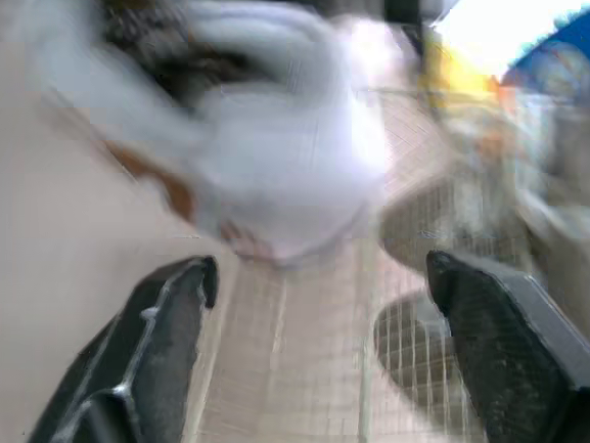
Quick one: depth of the point at column 500, row 428? Tell me briefly.
=> Looks like 7.2 cm.
Give the depth of the point at column 448, row 264 relative to the camera. Tell me briefly.
=> 9.3 cm or so.
Depth estimate for the point at column 546, row 303, please. Tell me briefly.
=> 7.1 cm from the camera.
please estimate depth for the point at column 178, row 427
Tell me briefly.
=> Looks like 7.6 cm.
